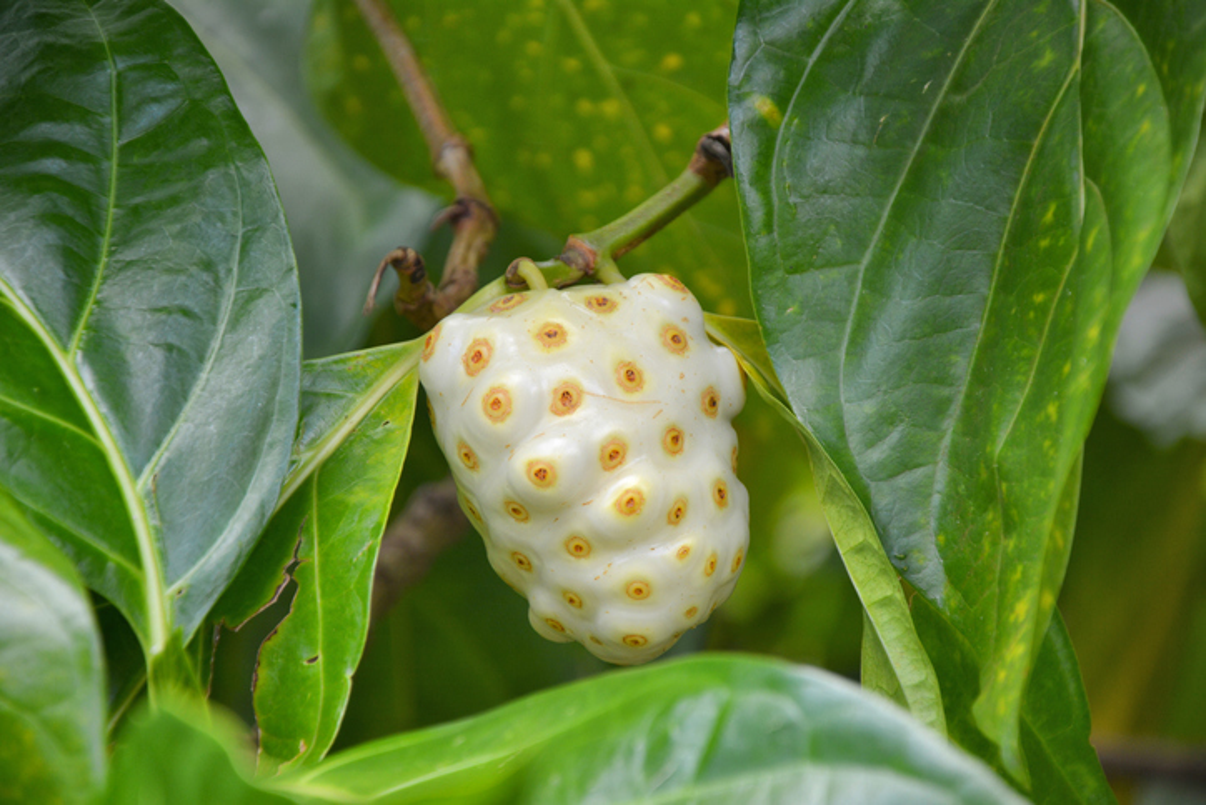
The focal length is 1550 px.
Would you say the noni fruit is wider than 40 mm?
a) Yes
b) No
a
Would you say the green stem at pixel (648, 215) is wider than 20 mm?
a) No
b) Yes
a
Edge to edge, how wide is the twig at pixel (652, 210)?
6 mm.
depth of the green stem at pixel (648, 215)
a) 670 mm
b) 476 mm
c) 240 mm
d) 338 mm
d
